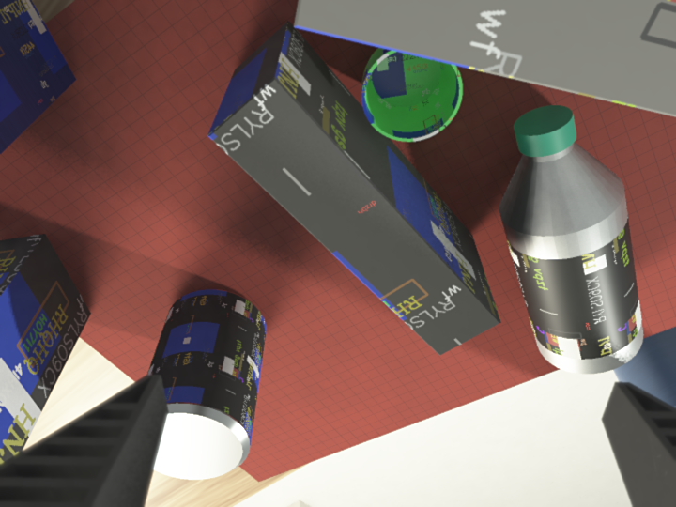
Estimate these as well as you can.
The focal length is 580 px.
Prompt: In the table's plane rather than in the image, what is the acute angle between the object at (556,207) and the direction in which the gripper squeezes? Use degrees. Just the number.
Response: 67

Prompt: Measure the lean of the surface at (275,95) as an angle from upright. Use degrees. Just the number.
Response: 90

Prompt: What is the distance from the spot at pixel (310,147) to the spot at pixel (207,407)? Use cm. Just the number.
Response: 17

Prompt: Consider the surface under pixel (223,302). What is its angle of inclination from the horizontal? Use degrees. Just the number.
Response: 90

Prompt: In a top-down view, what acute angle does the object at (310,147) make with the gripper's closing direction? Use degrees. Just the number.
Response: 50

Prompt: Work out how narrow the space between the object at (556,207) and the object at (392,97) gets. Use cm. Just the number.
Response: 4

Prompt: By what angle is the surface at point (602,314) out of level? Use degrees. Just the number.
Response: 7

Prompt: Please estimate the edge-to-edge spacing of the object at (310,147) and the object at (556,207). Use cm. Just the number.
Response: 2

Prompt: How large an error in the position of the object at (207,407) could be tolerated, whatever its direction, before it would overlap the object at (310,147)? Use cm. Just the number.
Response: 11

